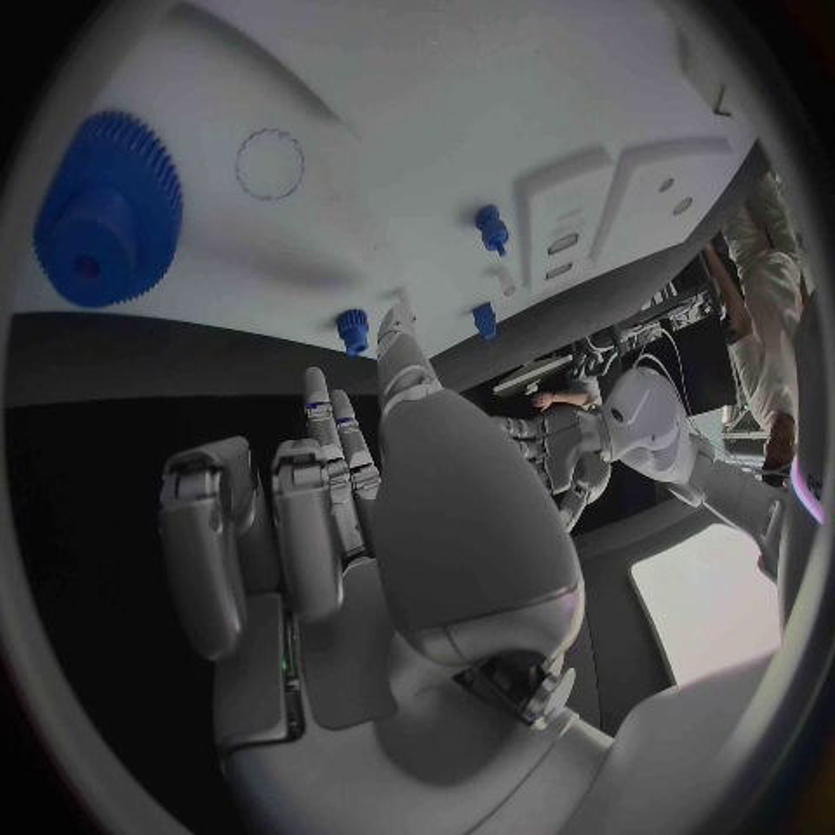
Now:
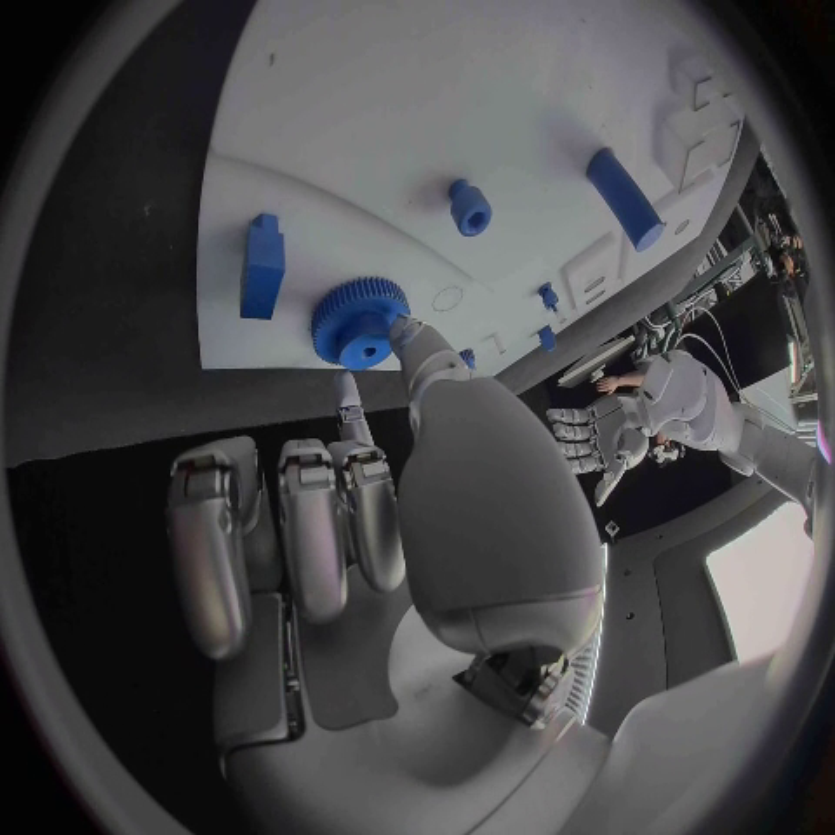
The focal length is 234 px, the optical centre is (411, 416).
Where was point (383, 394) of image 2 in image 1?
[241, 368]
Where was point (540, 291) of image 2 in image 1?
[479, 218]
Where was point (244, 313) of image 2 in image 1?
moved
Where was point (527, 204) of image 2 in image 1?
out of view
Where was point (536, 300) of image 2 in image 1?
[474, 235]
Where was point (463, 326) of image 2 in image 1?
[336, 254]
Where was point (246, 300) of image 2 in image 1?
moved
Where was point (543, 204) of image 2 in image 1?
out of view
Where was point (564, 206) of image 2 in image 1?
out of view
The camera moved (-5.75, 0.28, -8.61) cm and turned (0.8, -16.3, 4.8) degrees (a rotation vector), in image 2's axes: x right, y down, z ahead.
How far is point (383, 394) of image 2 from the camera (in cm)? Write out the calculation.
Match in image 1: (241, 368)
Lens distortion: too large to triangulate
Depth ≈ 28.1 cm
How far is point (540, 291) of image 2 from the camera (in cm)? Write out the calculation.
Match in image 1: (479, 218)
Lens distortion: too large to triangulate
Depth ≈ 17.9 cm
